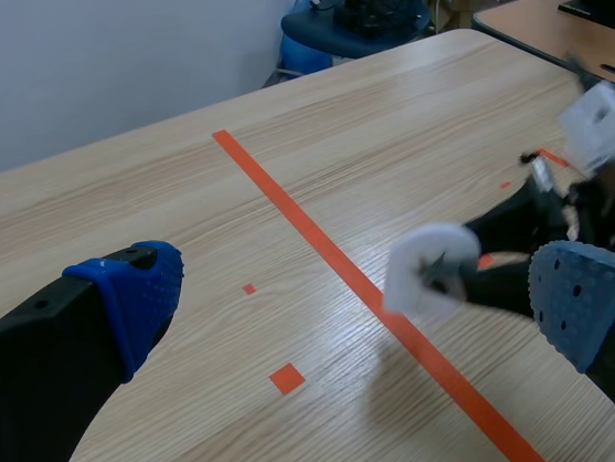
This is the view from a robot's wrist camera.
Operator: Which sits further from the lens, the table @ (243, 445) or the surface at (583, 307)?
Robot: The table @ (243, 445) is further away.
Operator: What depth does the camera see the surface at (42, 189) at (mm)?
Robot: Looks like 473 mm.
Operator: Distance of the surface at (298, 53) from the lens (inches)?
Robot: The camera is 78.2 in from the surface at (298, 53).
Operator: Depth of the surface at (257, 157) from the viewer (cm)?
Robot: Close to 51.4 cm.
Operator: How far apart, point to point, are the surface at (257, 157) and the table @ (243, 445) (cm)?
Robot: Looks like 32.2 cm.
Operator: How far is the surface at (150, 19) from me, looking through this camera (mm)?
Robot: I'd estimate 1179 mm.
